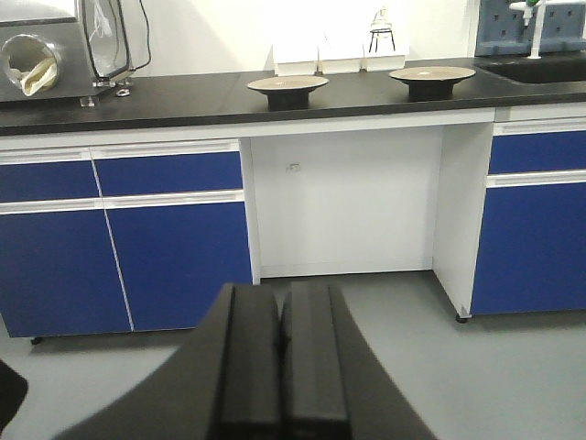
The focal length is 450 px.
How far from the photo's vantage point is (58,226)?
128.2 centimetres

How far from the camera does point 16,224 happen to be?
1.280 meters

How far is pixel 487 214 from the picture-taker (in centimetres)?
128.4

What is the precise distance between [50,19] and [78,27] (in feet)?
0.222

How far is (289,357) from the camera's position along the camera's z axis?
0.273 feet

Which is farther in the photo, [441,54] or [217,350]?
[441,54]

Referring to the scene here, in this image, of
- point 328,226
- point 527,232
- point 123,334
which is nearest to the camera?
point 527,232

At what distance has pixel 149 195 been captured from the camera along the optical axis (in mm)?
1252

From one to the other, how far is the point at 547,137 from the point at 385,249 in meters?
0.709

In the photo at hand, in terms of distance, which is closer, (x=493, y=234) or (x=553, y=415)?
(x=553, y=415)

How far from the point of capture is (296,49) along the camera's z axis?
1.796 meters

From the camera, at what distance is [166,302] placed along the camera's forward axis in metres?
1.382

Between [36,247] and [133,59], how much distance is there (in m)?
0.858

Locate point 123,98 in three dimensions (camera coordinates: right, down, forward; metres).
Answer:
(-0.497, -0.315, 1.412)

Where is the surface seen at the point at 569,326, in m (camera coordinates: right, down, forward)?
(0.896, 0.397, 1.434)

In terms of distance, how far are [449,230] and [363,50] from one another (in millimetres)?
691

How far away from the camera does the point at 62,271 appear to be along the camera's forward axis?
4.387 ft

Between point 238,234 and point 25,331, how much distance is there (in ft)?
2.447

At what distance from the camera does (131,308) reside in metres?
1.388

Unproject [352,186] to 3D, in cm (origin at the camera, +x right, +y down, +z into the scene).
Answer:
(24.7, -4.9, 162.7)

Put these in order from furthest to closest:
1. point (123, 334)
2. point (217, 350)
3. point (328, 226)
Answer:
point (328, 226) → point (123, 334) → point (217, 350)

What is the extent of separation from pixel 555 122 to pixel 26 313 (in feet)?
5.235

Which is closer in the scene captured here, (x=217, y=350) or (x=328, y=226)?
(x=217, y=350)
